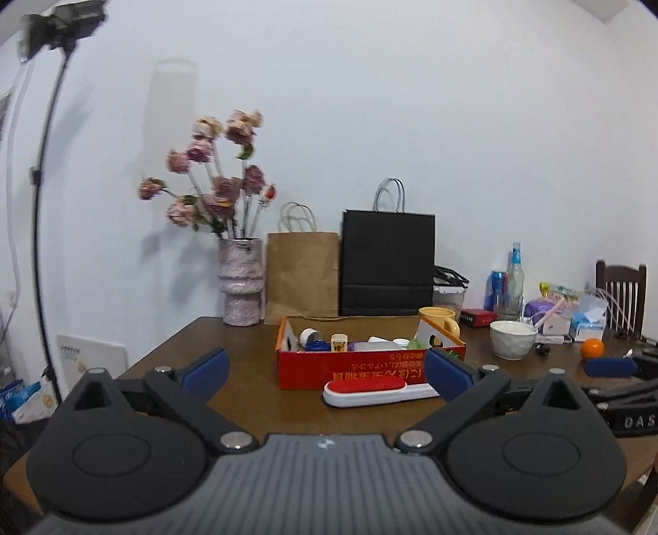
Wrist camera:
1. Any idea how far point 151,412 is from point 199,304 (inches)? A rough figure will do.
Roughly 37 inches
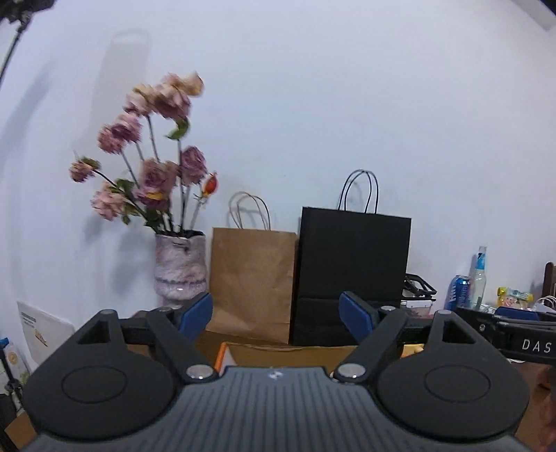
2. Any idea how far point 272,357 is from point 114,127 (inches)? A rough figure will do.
Roughly 21 inches
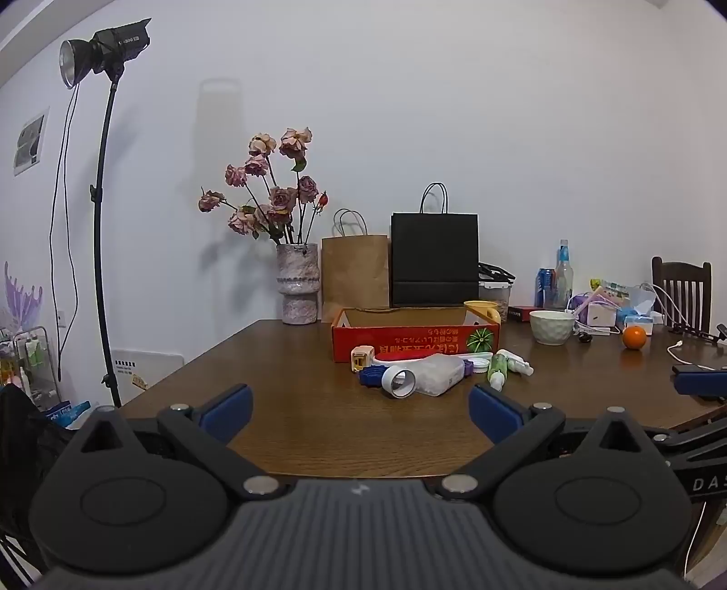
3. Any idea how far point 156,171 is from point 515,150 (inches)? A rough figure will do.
Roughly 53 inches
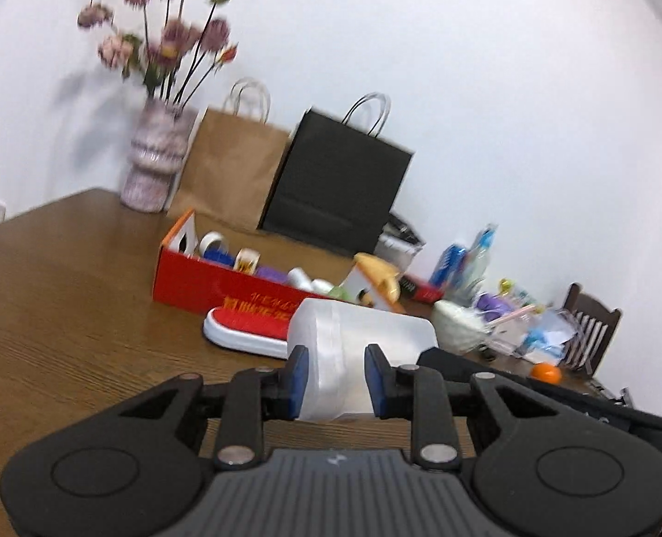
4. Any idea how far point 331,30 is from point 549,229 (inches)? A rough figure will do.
Roughly 36 inches
